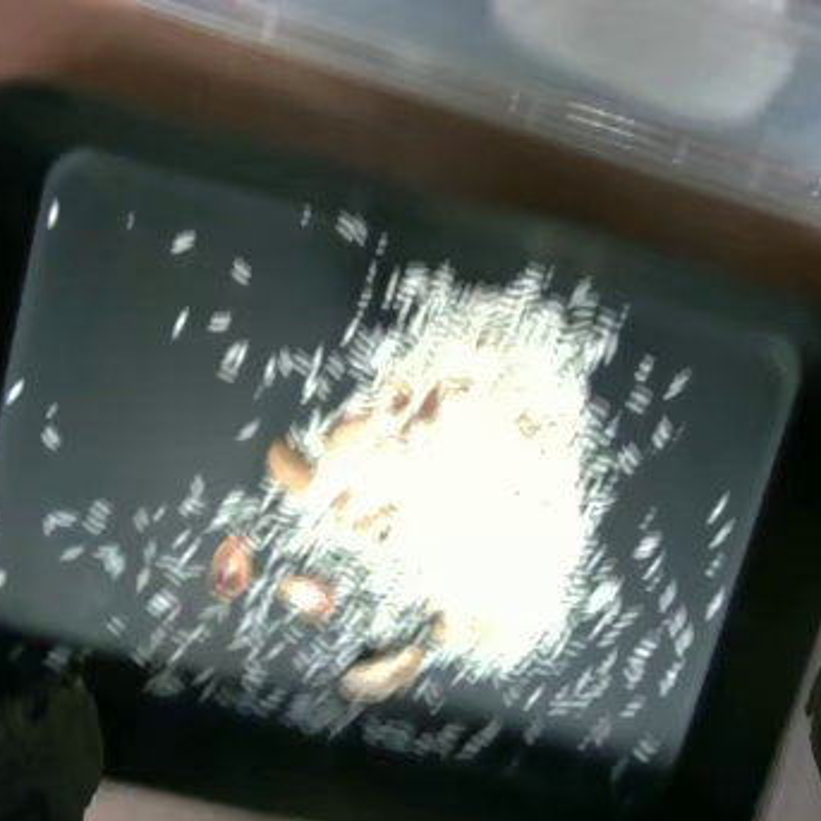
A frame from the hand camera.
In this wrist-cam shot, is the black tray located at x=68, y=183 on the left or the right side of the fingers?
left
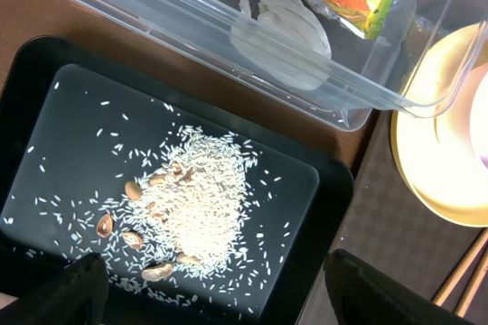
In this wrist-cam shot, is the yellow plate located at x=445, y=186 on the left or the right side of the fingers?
right
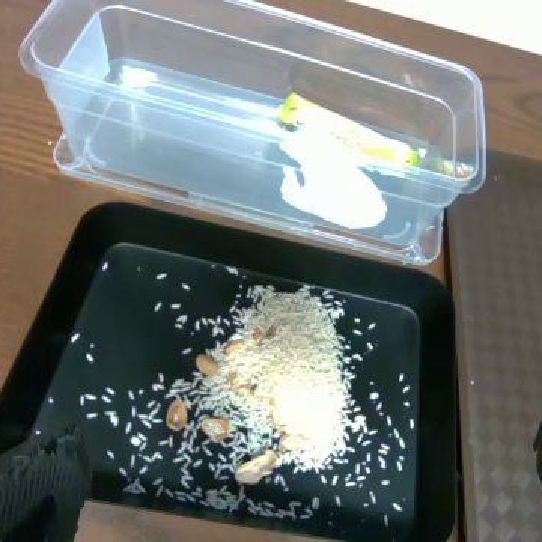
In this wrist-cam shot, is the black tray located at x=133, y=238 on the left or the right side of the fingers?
left
